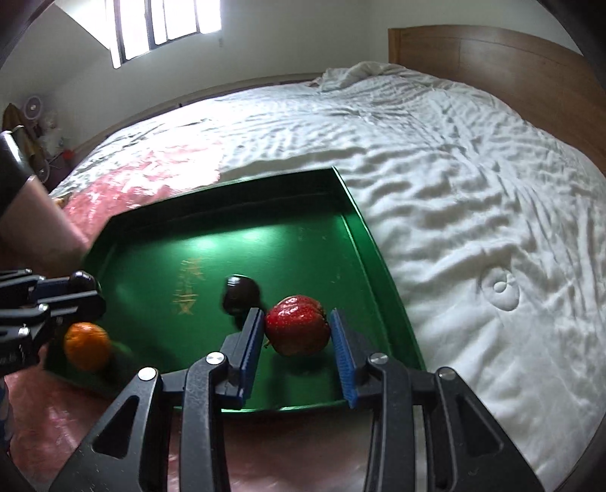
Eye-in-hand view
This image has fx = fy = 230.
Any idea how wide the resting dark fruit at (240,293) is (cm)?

Probably around 2.5 cm.

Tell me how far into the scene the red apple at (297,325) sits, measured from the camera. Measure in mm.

Around 109 mm.

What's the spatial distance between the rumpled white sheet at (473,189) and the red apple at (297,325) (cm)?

That's roughly 27.2 cm.

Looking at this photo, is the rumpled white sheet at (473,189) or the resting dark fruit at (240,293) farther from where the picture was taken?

Farther: the rumpled white sheet

